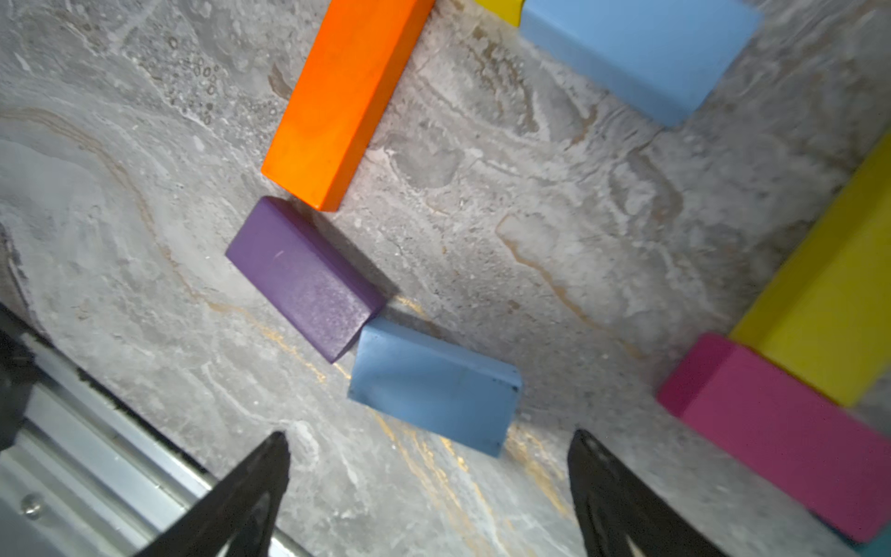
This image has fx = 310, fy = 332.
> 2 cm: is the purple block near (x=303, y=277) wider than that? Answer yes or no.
yes
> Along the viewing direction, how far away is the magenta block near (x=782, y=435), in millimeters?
about 94 mm
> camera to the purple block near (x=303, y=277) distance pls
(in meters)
about 0.119 m
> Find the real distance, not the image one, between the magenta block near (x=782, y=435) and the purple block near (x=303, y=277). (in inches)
about 6.4 in
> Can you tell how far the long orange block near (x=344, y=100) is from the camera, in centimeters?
about 11.2 cm
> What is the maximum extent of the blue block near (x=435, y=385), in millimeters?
about 60 mm
